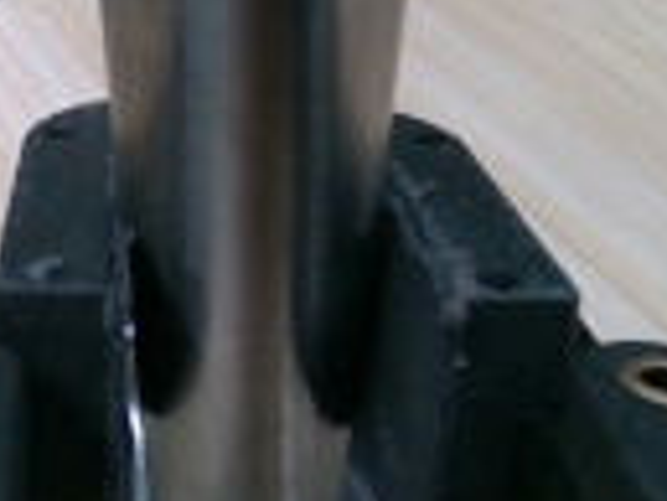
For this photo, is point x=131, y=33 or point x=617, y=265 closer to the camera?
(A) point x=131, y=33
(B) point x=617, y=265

A

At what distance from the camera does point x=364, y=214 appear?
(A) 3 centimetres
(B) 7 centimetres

B

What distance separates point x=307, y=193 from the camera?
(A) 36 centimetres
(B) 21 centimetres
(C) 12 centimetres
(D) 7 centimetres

D

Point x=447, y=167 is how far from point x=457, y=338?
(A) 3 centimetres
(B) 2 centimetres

B

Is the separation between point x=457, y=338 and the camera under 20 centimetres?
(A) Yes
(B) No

A

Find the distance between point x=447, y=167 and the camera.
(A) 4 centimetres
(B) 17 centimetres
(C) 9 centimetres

C

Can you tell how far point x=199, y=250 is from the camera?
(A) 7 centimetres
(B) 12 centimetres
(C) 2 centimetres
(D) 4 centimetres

A

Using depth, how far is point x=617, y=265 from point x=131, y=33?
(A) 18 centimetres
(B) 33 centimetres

A

